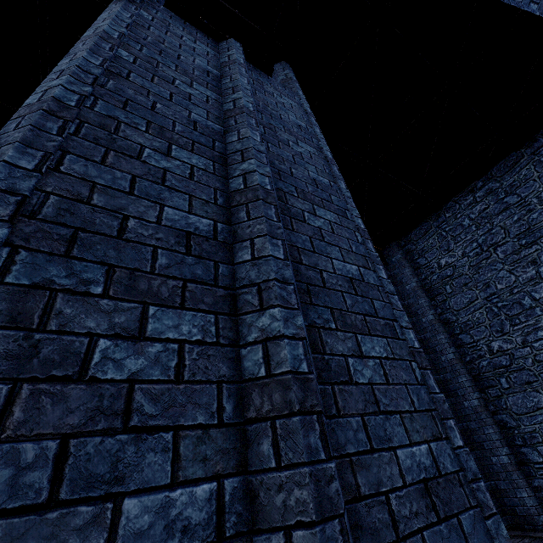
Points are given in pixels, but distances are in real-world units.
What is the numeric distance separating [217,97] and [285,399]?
341 centimetres

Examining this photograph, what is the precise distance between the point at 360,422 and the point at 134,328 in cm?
139

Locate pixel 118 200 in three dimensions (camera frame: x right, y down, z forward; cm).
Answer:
(-92, -42, 163)

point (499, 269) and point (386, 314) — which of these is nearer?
point (386, 314)

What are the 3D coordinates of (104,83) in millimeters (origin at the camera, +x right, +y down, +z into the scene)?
(-1358, -1530, 2211)

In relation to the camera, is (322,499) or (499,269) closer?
(322,499)

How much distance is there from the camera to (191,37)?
3949 mm

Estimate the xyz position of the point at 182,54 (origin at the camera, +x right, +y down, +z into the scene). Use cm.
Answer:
(-112, -274, 343)

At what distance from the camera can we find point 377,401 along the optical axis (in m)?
1.81

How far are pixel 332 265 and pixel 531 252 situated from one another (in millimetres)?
9686

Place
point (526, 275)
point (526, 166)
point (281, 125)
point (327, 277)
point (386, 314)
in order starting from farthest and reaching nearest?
point (526, 166) → point (526, 275) → point (281, 125) → point (386, 314) → point (327, 277)

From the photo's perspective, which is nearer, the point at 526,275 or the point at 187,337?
the point at 187,337

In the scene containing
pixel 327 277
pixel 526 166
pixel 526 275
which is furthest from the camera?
pixel 526 166

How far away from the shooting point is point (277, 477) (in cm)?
113

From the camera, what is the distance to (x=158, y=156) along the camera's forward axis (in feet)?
6.72

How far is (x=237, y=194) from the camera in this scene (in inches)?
86.9

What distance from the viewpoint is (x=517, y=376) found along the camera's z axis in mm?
8164

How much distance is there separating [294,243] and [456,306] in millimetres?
10204

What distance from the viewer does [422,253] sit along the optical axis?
11.5 metres

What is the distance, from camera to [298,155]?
11.7 feet

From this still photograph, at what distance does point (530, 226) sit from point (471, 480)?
10.1 metres

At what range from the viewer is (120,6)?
3.21 m

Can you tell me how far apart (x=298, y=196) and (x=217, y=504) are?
2544 millimetres
